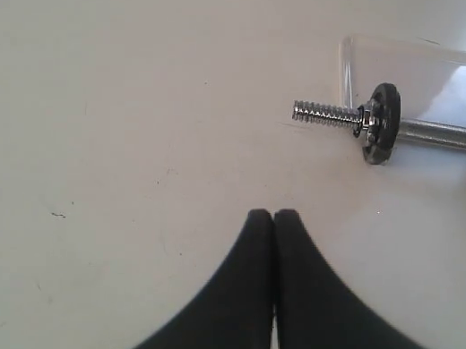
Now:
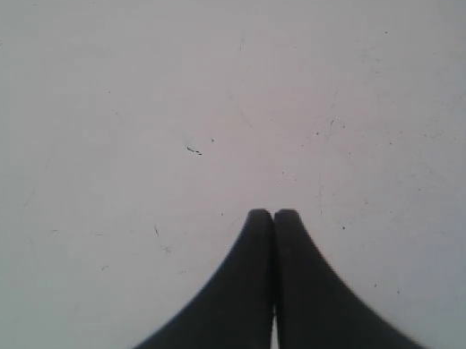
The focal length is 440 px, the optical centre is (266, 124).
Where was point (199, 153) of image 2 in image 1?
[63, 216]
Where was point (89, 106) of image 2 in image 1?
out of view
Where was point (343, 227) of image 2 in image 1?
[179, 255]
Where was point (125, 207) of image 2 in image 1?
[8, 274]
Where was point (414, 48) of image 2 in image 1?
[226, 96]
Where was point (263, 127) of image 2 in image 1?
[113, 184]
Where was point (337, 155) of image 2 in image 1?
[172, 198]
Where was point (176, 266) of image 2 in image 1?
[59, 311]
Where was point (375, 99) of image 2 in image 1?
[198, 146]
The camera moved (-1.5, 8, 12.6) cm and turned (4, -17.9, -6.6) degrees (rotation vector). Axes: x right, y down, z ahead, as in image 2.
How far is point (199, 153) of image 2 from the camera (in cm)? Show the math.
Same point in image 1: (63, 216)
Lens distortion: small
With the camera's turn undone = (63, 216) rotated by (-4, 17.9, 6.6) degrees = (201, 224)
Shift in y = 224 - 153 = 71 px
Pixels from centre = 224 - 124 = 100 px
Depth = (focal length · move down - pixels from centre · move ahead) / shift = (440 · 8 - 100 · 12.6) / 71 = (3520 - 1260) / 71 = 2260 / 71 = 31.8 cm
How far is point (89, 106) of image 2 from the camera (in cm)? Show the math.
Same point in image 1: out of view, so can't triangulate
Estimated depth ≈ 36.4 cm
